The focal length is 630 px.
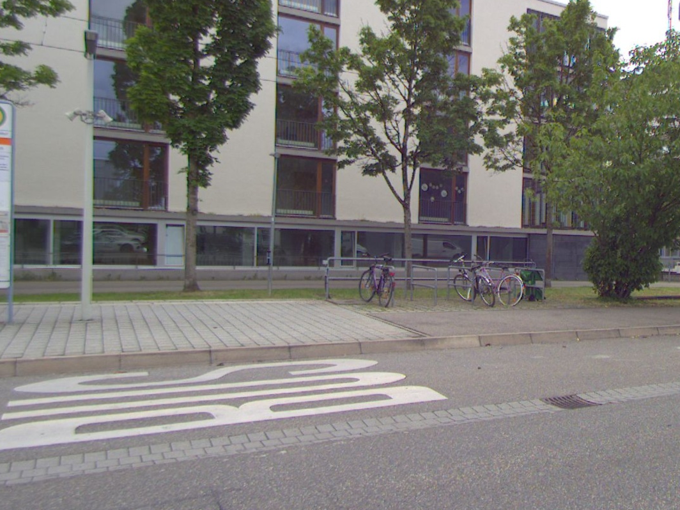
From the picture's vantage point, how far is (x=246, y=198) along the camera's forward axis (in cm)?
2562

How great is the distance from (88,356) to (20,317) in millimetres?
2967

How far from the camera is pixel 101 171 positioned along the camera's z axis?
2643 cm

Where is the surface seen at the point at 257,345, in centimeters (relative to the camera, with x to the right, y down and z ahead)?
(-103, 112, 843)

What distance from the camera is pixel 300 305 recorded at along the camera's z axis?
12.4 meters

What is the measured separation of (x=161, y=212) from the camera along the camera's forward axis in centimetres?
2327

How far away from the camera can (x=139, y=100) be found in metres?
17.7

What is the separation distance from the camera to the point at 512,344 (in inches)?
369

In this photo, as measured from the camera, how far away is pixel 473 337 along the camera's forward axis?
31.3 feet

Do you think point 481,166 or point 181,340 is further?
point 481,166

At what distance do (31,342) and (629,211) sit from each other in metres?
12.9

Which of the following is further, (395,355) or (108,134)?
(108,134)

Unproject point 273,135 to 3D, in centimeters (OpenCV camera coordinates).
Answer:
(-255, -462, 2611)

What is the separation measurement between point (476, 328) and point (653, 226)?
8.07 metres

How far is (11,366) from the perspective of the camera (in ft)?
24.7

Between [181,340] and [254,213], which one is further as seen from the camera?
[254,213]

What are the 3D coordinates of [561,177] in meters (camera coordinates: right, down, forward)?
(4.76, -1.62, 13.02)

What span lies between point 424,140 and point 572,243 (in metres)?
13.2

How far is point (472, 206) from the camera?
29.3 meters

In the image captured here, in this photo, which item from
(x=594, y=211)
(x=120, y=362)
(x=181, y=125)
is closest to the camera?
(x=120, y=362)

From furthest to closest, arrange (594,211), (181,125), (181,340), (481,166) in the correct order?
1. (481,166)
2. (181,125)
3. (594,211)
4. (181,340)

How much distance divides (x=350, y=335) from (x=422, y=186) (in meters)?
23.2

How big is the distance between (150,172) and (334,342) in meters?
20.3
